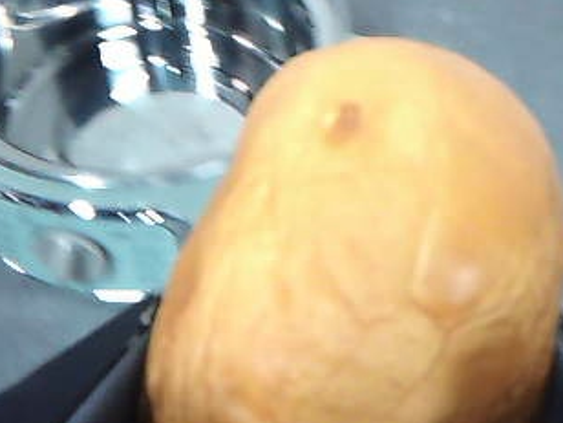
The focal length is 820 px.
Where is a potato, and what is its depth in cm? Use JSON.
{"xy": [353, 341], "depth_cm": 8.5}
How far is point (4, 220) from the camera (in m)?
0.43
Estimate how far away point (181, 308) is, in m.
0.10
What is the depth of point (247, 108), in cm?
59.3
